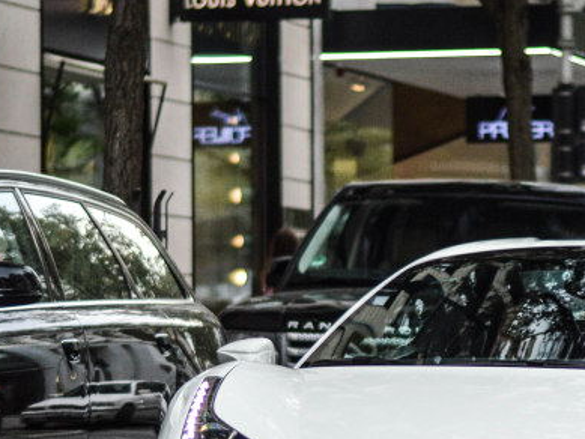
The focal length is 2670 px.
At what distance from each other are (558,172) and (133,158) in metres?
7.64

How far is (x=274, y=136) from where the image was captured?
97.1 feet

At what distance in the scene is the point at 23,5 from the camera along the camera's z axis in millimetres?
23601

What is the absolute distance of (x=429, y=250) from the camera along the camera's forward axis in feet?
50.0

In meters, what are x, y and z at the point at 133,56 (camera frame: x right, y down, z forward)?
(-0.92, -0.94, 15.64)

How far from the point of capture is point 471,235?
15258mm

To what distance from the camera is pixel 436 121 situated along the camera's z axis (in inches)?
1380

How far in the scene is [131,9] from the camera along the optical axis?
51.1 feet

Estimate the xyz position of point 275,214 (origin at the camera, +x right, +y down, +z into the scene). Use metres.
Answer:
(-0.18, -0.06, 29.67)

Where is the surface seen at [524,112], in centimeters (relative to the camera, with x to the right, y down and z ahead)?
(191, -89, 2210)

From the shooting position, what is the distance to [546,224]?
50.5 feet

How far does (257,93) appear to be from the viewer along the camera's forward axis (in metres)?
29.4

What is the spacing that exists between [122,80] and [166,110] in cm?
1111

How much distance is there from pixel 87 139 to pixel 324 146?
264 inches

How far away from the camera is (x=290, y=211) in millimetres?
29988
